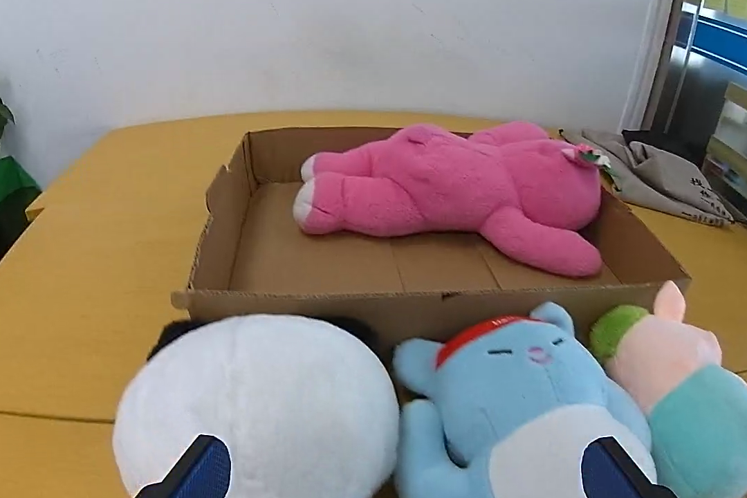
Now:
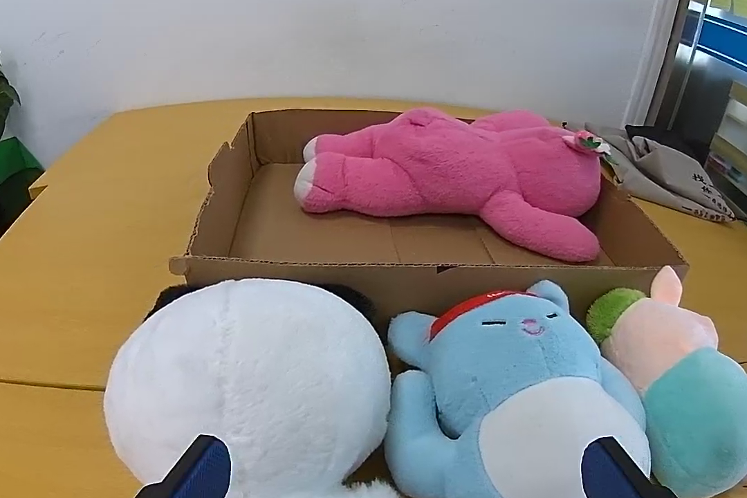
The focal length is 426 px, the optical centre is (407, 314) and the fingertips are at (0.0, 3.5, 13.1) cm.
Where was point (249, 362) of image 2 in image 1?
[260, 406]
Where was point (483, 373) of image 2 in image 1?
[491, 403]
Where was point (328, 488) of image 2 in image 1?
out of view
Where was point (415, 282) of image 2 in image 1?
[420, 311]
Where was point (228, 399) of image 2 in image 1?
[241, 445]
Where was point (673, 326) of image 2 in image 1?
[677, 344]
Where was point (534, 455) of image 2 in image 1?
[543, 483]
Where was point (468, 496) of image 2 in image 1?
out of view
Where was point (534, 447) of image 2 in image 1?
[543, 475]
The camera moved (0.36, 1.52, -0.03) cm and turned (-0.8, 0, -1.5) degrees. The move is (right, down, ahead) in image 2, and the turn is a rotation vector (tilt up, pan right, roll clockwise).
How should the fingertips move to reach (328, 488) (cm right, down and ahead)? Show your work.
In image 1: out of view, so can't triangulate
Depth ≈ 19.3 cm
Right of the camera ≈ -3.8 cm
Down from the camera ≈ 8.5 cm
Offset = (right, down, depth) - fingertips = (-3.8, 8.5, 19.3) - (0.0, 3.5, 13.1) = (-3.8, 5.0, 6.2) cm
Between the fingers? no
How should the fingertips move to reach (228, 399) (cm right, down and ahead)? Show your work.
In image 1: (241, 445)
Lens distortion: too large to triangulate
Depth ≈ 16.7 cm
Right of the camera ≈ -7.6 cm
Down from the camera ≈ 3.6 cm
Offset = (right, down, depth) - fingertips = (-7.6, 3.6, 16.7) - (0.0, 3.5, 13.1) = (-7.6, 0.1, 3.6) cm
Between the fingers? no
